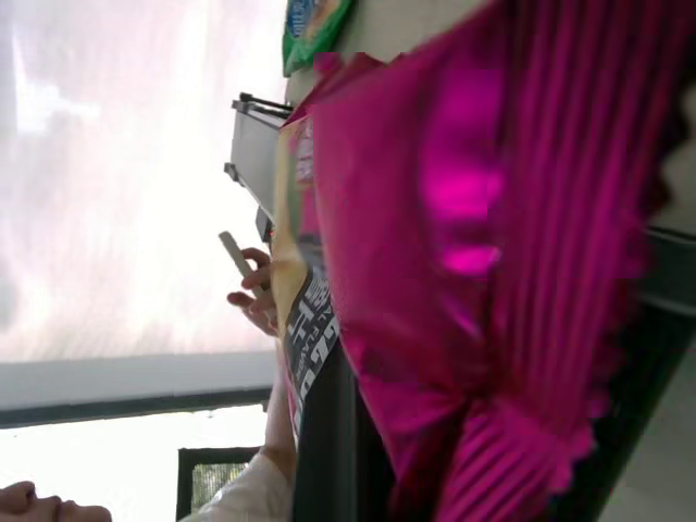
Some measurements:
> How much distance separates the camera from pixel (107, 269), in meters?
0.917 meters.
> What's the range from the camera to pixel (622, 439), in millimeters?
71 millimeters.
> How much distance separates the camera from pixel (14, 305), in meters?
0.897 meters.
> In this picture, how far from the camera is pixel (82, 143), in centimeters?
82.6 centimeters.
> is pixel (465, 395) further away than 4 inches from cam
Nope.
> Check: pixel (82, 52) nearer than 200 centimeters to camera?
Yep.
